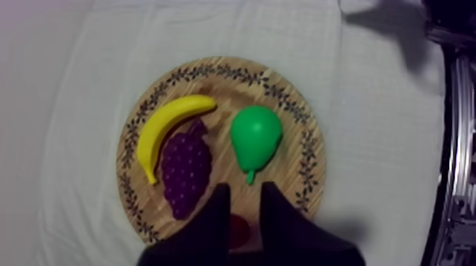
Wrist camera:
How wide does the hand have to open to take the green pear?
Just about 65 millimeters.
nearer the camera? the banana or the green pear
Pretty sure it's the green pear.
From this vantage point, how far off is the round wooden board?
That's 357 millimeters.
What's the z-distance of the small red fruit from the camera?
About 336 millimeters from the camera.
